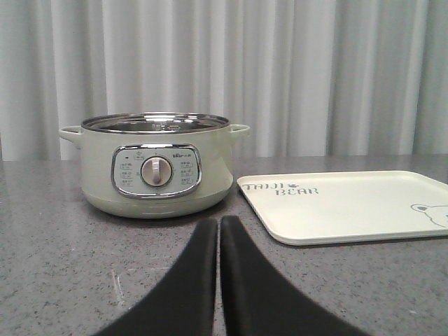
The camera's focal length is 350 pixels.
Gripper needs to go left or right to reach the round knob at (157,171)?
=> left
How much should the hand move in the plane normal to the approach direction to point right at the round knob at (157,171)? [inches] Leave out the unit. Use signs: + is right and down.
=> -2.8, 4.4
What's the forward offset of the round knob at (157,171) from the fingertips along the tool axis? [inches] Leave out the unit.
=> 11.9
